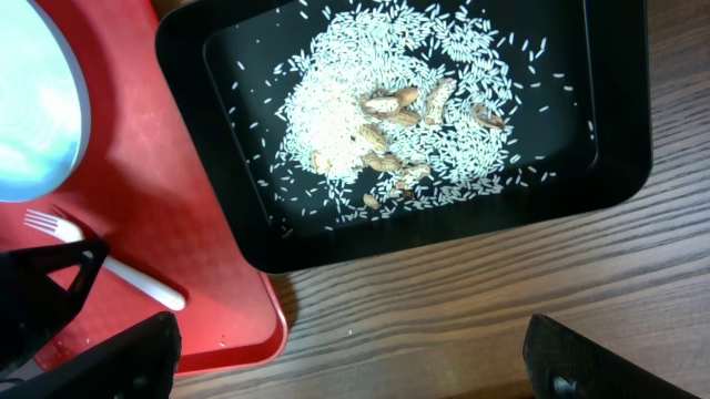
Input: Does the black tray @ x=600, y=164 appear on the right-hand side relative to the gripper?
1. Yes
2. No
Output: 1
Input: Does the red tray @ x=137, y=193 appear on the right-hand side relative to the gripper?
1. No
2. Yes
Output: 1
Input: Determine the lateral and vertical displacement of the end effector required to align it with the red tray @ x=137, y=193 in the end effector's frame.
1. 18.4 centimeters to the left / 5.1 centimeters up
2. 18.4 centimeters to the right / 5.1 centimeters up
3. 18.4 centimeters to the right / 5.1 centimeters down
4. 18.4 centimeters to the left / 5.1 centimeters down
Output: 4
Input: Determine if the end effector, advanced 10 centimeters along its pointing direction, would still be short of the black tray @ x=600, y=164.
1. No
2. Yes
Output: 2
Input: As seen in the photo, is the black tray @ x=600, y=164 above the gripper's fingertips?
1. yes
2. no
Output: 1
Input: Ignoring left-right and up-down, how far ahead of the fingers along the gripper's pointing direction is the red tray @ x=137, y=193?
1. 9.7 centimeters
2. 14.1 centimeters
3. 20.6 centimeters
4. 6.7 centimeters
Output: 3
